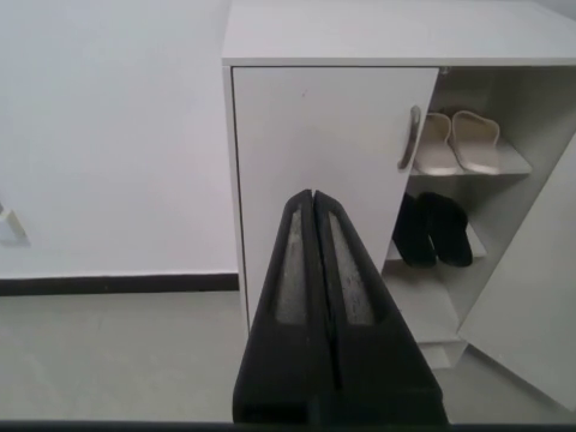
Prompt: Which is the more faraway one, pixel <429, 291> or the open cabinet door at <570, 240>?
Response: That's pixel <429, 291>.

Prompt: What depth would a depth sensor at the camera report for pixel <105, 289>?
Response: 117.9 cm or so.

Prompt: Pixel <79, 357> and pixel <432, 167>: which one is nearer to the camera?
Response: It's pixel <432, 167>.

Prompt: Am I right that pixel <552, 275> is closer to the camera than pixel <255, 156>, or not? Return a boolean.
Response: false

